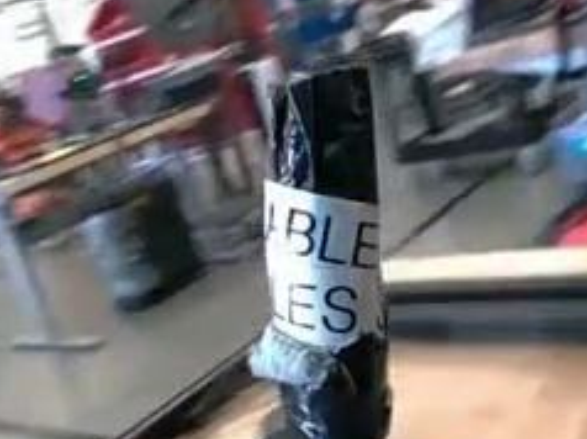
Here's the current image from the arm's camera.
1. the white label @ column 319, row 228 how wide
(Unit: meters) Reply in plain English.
Approximately 0.011 m.
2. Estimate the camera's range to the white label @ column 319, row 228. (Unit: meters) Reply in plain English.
It's roughly 0.081 m from the lens.
